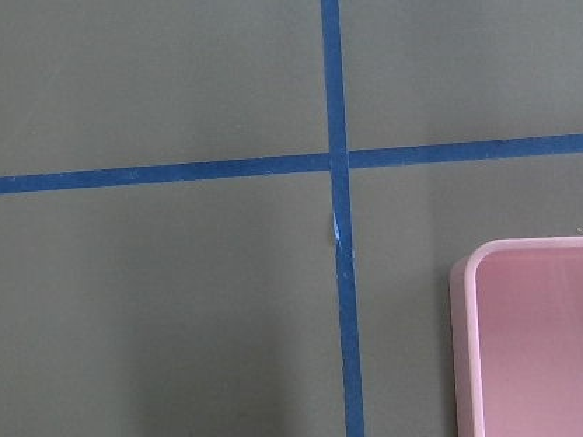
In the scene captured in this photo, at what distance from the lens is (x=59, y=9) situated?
383 millimetres

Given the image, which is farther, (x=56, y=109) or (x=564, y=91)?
(x=56, y=109)

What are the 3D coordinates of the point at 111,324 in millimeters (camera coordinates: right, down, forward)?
(-104, 61, 375)

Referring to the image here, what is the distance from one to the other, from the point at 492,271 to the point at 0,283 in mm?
283

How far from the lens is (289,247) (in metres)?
0.368

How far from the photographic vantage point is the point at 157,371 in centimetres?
37.2

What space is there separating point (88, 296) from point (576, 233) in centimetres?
27.7

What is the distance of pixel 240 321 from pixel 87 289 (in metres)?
0.092

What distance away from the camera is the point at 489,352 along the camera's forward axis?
13.91 inches

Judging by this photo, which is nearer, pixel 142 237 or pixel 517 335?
pixel 517 335

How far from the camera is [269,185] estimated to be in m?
0.370

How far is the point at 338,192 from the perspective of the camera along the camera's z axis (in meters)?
0.367

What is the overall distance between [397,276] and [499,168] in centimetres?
8.2

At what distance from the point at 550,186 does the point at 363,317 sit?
4.92 inches

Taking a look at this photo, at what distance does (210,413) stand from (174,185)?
5.20 inches

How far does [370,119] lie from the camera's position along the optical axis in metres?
0.366

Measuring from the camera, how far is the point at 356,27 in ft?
1.208

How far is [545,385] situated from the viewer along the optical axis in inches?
13.78

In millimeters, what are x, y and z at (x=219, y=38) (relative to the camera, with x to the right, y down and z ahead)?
(-42, -105, 375)

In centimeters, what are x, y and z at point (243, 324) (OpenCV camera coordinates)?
(-2.8, 6.0, 36.9)
